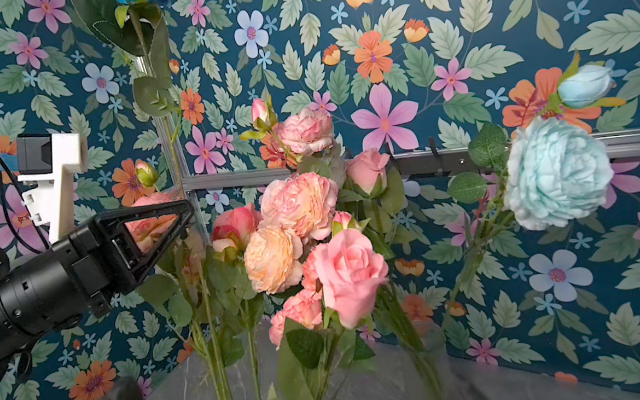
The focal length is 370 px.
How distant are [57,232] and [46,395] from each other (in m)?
0.687

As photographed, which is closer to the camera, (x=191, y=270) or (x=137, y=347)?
(x=191, y=270)

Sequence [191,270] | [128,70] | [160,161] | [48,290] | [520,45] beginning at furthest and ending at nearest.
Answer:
[160,161] > [128,70] > [520,45] > [191,270] > [48,290]

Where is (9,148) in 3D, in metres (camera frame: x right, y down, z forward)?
(-0.619, -0.097, 0.663)

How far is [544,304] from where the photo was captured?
0.696 metres

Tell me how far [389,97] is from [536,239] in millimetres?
331

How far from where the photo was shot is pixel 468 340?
787 millimetres

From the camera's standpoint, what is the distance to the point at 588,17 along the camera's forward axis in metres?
0.523

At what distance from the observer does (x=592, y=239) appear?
630 mm

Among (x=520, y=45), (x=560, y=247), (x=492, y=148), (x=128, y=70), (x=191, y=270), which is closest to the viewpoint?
(x=492, y=148)

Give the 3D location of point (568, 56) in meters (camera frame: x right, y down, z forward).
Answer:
(0.341, -0.187, 0.547)

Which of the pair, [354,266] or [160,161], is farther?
[160,161]

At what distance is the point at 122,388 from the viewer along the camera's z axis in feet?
0.296

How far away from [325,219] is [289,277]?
69 mm

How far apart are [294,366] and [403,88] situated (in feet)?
1.590

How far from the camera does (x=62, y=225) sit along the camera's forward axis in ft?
0.901

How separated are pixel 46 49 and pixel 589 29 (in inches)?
38.26

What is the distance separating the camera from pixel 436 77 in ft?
2.010

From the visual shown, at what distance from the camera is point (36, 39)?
2.315 feet

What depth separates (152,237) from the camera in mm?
377

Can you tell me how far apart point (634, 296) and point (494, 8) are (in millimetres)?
467

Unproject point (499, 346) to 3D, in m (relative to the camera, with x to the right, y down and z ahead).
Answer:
(0.339, 0.260, 0.761)
